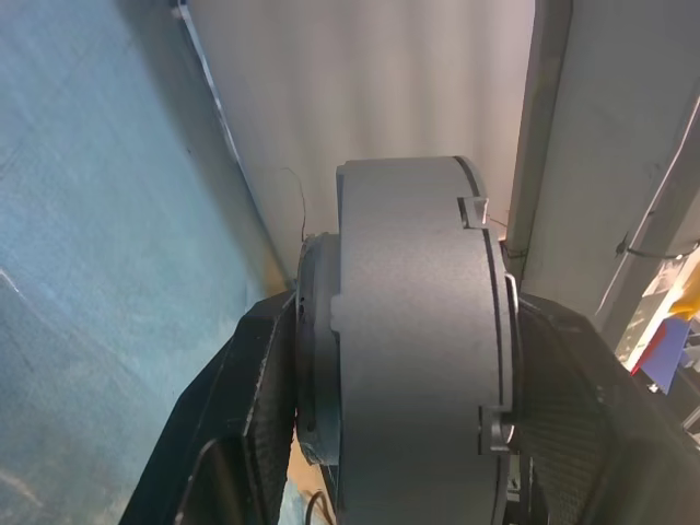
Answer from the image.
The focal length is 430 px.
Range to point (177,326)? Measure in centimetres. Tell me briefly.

Approximately 31.7 centimetres.

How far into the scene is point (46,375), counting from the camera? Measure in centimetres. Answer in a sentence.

It's roughly 17.2 centimetres from the lens.

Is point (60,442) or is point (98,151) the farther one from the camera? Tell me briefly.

Point (98,151).

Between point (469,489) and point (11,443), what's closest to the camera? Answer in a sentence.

Point (469,489) is nearer the lens.

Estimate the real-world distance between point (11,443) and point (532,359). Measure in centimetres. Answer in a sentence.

My estimate is 17.4 centimetres.

